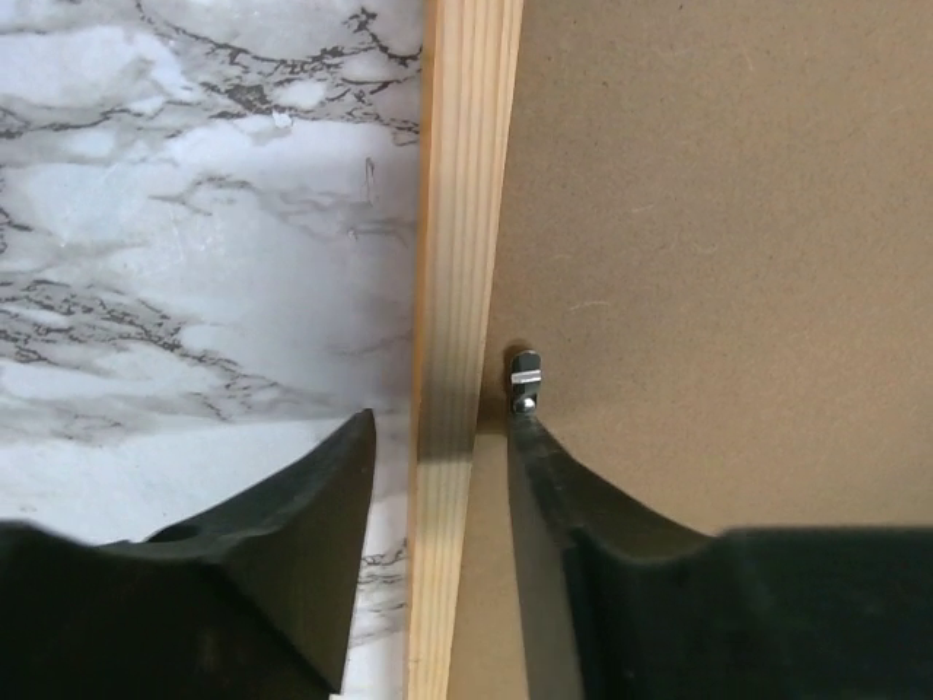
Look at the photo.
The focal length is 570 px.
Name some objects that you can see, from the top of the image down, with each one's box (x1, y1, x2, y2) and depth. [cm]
- brown wooden board: [405, 0, 523, 700]; 10.2 cm
- small black metal clip: [509, 350, 542, 414]; 14.8 cm

